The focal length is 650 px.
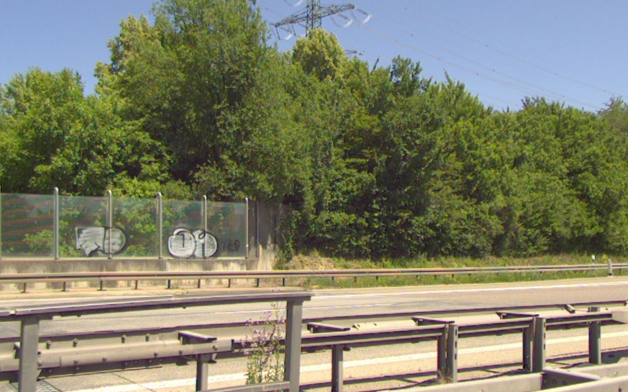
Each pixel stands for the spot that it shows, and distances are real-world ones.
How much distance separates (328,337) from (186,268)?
1971cm

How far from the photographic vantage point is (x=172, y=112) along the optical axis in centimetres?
2997

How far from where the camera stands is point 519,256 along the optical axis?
45402 millimetres

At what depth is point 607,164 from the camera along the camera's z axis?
5413 cm

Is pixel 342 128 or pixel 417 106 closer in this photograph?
pixel 417 106

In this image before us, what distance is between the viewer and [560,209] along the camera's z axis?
4974 cm

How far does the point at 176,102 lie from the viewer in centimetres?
2969

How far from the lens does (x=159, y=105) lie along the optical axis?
93.0ft

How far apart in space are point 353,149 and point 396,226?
5124 mm

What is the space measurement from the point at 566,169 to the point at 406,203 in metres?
25.7

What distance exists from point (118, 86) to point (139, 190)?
5.21m

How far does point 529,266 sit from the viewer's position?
38.6 metres

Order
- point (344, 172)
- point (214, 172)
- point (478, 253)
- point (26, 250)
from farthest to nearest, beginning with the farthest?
point (478, 253) → point (344, 172) → point (214, 172) → point (26, 250)

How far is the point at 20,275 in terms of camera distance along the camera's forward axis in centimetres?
2075

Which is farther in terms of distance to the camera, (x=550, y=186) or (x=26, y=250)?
(x=550, y=186)

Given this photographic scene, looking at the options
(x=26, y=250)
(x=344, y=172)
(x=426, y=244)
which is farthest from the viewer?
(x=426, y=244)

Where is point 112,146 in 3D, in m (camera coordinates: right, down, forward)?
(-8.55, -2.03, 27.02)

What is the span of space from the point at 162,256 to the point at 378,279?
10213 mm

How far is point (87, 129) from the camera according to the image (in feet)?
86.9

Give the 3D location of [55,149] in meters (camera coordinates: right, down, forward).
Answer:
(-10.65, -1.86, 26.09)

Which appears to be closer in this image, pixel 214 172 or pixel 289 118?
pixel 214 172

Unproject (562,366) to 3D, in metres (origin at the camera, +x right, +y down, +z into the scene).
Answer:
(2.86, 1.90, 7.75)

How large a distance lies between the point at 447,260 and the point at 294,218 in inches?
420
